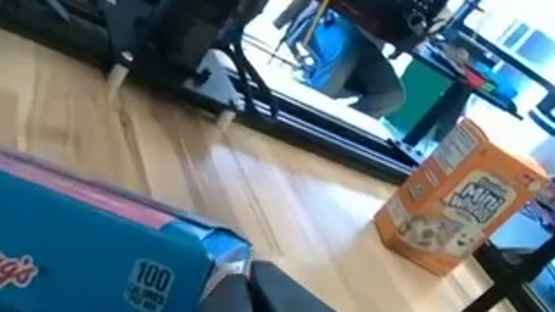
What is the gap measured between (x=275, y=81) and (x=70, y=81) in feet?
1.062

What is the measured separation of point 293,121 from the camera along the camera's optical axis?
1.876 feet

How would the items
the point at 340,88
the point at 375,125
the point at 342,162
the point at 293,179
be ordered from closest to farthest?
the point at 293,179 → the point at 342,162 → the point at 375,125 → the point at 340,88

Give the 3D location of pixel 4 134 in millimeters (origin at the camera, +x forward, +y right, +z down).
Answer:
(308, -158, -13)

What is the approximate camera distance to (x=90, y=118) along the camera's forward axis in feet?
1.246

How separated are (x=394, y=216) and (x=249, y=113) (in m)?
0.159

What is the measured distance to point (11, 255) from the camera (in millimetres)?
91

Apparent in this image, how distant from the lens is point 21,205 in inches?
3.60

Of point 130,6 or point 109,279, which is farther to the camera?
point 130,6

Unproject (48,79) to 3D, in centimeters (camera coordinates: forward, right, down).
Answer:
(38.7, -16.4, -5.5)

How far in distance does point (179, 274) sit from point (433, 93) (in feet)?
12.421

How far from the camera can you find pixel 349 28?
319.7 centimetres

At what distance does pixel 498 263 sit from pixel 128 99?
16.29 inches

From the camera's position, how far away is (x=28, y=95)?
0.355 meters

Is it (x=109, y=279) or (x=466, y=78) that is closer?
(x=109, y=279)

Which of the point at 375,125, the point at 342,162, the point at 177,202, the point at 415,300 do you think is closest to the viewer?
the point at 177,202

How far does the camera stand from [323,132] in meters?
0.600

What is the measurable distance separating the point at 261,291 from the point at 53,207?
0.038 metres

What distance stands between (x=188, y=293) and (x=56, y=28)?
1.266ft

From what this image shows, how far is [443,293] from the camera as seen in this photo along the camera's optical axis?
20.14 inches

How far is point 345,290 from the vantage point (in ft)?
1.350

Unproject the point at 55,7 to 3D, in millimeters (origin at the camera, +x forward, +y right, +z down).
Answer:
(423, -172, -115)
